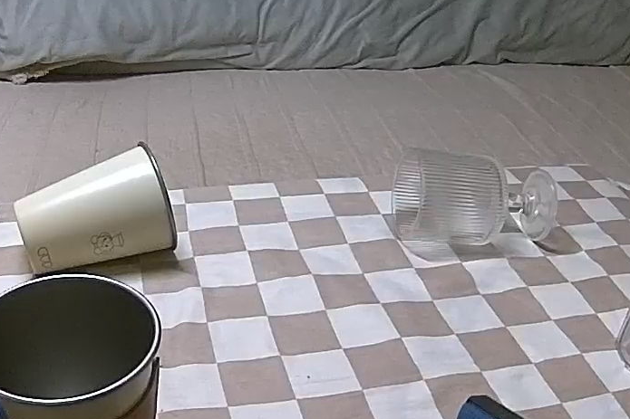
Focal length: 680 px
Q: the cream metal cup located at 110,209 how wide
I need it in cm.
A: Roughly 7cm.
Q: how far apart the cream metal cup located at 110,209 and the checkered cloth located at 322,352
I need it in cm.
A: Just about 17cm.
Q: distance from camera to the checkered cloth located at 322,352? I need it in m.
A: Close to 0.42m.
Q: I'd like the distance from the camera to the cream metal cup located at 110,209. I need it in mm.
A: Around 460mm.
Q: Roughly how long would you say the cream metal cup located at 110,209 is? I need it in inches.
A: 4in, roughly.
